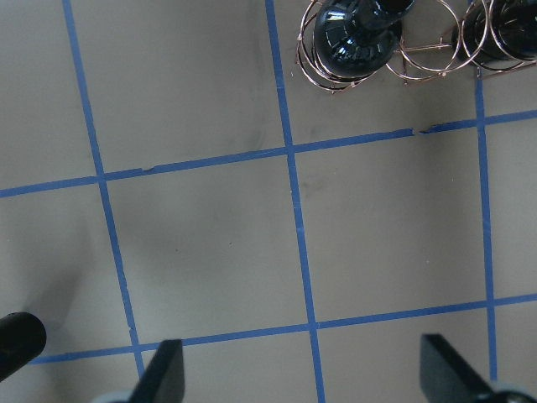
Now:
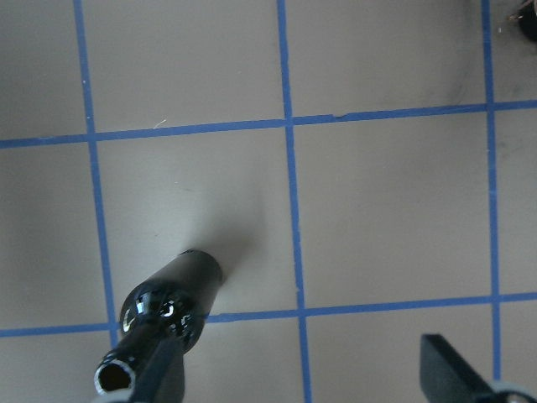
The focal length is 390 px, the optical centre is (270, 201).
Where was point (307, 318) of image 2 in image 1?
[142, 353]
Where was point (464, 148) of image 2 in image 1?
[268, 190]
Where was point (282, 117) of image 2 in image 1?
[94, 174]
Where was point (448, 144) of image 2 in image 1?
[253, 188]
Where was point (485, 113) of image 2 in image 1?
[285, 156]
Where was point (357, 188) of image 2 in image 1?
[173, 234]
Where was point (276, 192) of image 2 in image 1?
[98, 242]
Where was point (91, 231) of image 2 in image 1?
out of view
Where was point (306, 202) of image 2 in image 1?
[127, 250]
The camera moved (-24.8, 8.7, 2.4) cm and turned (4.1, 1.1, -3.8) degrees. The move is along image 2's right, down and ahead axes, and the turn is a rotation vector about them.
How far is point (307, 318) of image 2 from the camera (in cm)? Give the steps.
Same point in image 1: (142, 353)
Lens distortion: small
Without the rotation = (142, 353) rotated by (-4.1, -1.1, 3.8) degrees = (118, 378)
Shift in x = 118 − 307 = -189 px
Pixels from centre = 118 − 270 = -152 px
Depth = (focal length × move right − pixels from centre × move ahead) / shift = (390 × (-24.8) − (-152) × 2.4) / (-189) = (-9672 − (-364.8)) / (-189) = -9307.2 / (-189) = 49.2 cm
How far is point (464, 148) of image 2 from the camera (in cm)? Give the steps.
Same point in image 1: (268, 190)
Lens distortion: small
Without the rotation = (268, 190) rotated by (-4.1, -1.1, 3.8) degrees = (260, 218)
Shift in x = 260 − 464 = -204 px
Pixels from centre = 260 − 270 = -10 px
Depth = (focal length × move right − pixels from centre × move ahead) / shift = (390 × (-24.8) − (-10) × 2.4) / (-204) = (-9672 − (-24)) / (-204) = -9648 / (-204) = 47.3 cm
